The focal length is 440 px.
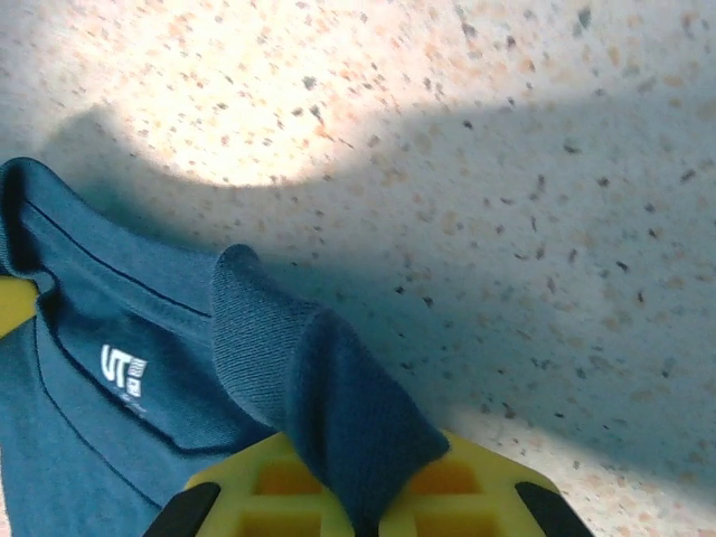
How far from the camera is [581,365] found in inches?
3.67

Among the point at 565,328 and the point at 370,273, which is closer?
the point at 565,328

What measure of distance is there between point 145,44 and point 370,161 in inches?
4.56

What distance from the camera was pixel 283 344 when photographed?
2.88 inches

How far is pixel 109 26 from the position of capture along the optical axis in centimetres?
18.1

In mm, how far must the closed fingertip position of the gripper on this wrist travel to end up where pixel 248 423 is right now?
38

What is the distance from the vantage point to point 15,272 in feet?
0.572

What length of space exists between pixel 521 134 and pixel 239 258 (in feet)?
0.222

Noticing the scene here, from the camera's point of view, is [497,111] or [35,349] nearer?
[497,111]

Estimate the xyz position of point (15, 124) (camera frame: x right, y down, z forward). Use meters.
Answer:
(-0.185, -0.080, 0.233)

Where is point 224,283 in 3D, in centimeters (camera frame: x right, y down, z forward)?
(-2.7, 0.2, 8.6)

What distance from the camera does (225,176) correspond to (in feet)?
0.486

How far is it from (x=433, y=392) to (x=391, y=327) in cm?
2.0

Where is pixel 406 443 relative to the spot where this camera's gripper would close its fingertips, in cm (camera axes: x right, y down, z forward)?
(0.6, -0.8, -2.4)

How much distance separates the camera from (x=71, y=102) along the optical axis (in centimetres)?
20.1

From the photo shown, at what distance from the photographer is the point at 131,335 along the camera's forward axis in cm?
14.3

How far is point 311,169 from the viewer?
5.07 inches

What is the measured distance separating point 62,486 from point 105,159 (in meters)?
0.134

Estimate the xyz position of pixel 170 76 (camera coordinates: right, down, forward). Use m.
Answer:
(-0.070, -0.073, 0.161)

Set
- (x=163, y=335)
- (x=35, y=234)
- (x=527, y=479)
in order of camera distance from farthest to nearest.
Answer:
(x=35, y=234) → (x=163, y=335) → (x=527, y=479)

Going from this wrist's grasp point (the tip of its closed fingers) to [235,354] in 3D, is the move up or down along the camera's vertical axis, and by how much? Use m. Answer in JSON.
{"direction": "up", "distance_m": 0.020}

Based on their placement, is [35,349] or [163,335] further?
[35,349]

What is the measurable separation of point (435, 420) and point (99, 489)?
12.8 cm

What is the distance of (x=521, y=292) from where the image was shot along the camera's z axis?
99 mm

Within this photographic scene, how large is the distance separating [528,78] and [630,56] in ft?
0.063

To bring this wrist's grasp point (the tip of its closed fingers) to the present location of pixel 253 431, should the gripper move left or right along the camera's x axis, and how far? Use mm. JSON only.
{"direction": "left", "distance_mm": 29}

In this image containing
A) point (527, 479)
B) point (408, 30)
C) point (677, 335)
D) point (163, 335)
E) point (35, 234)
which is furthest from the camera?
point (35, 234)
